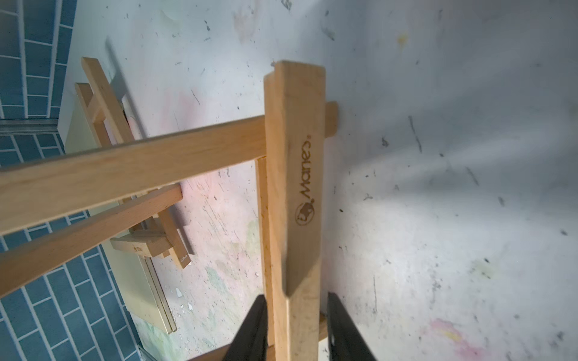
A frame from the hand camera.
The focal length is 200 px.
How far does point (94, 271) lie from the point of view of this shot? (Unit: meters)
0.666 meters
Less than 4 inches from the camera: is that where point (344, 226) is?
no
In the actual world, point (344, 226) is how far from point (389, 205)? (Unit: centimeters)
3.3 centimeters
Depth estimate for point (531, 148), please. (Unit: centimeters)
8.3 centimeters
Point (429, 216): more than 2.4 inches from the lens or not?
yes
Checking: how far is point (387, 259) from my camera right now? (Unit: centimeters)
12.9 centimeters
